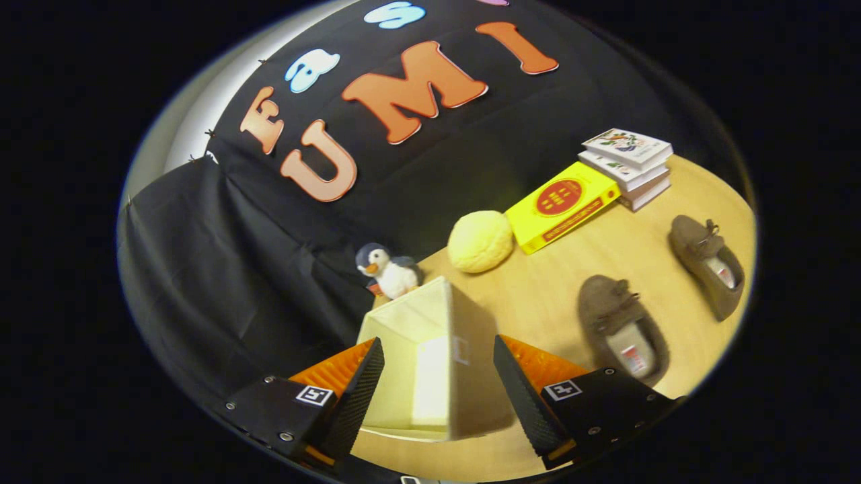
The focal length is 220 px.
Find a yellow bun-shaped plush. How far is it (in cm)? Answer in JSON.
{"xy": [479, 239], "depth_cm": 46.3}
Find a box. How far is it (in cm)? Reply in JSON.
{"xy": [581, 190], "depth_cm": 40.5}
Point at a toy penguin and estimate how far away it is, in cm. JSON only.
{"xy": [395, 271], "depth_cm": 60.6}
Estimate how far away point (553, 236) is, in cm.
43.1
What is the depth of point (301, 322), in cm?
76.5
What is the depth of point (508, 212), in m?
0.575
